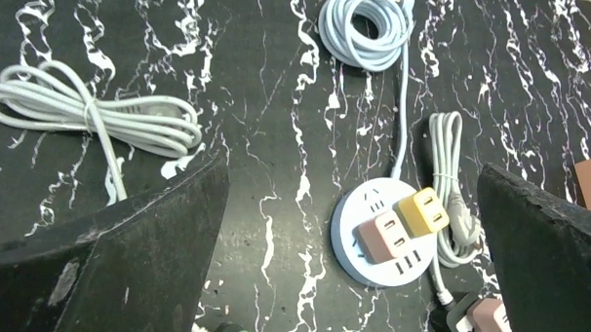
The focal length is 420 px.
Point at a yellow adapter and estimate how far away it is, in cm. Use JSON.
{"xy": [422, 211], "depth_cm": 39.9}
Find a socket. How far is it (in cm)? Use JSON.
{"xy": [374, 198], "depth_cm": 43.5}
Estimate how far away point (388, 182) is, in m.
0.450
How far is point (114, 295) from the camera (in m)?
0.081
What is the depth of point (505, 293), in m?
0.121
